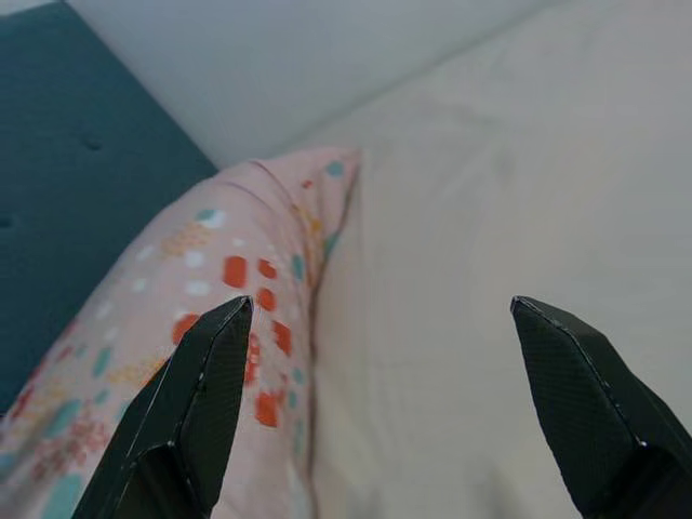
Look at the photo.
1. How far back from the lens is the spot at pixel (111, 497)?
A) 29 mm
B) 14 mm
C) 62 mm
C
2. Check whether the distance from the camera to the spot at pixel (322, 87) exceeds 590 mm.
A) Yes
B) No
A
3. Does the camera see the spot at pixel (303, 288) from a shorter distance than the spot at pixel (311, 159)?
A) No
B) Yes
B
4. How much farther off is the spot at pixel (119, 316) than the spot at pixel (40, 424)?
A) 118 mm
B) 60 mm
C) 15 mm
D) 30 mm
B
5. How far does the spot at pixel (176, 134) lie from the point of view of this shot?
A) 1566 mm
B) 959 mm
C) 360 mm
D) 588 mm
B
